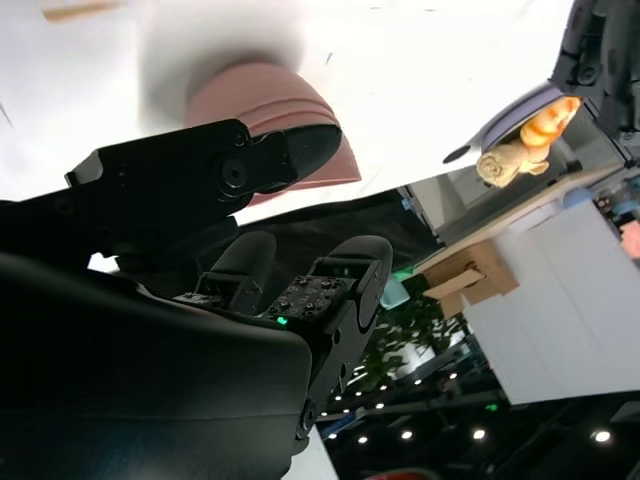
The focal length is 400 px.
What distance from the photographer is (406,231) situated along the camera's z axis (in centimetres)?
122.9

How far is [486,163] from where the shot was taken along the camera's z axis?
670 millimetres

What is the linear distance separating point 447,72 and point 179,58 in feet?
1.00

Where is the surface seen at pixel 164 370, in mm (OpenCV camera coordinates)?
(-25, 21, 63)

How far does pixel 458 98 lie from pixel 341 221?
0.57 metres

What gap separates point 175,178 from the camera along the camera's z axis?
8.5cm

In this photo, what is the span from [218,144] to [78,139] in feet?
0.78

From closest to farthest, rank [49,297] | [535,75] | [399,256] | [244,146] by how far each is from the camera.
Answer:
[49,297] < [244,146] < [535,75] < [399,256]

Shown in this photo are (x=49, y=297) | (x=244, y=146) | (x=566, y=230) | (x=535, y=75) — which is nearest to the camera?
(x=49, y=297)

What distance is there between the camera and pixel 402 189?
1260 millimetres

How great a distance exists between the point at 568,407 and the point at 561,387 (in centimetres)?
214.1

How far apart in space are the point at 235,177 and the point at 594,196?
2.32m

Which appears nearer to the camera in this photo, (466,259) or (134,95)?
(134,95)

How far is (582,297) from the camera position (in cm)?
197.9

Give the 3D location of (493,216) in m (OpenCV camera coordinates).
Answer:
(0.815, -0.125, 1.876)

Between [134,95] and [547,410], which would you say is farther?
[547,410]

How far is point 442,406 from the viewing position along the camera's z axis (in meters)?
4.68

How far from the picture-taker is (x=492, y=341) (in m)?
2.32

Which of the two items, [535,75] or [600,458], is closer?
[535,75]

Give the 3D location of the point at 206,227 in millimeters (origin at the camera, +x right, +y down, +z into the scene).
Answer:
(-27, -4, 93)

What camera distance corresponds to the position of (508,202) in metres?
1.85

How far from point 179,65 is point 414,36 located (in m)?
0.21

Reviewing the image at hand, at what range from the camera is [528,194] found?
178.1cm
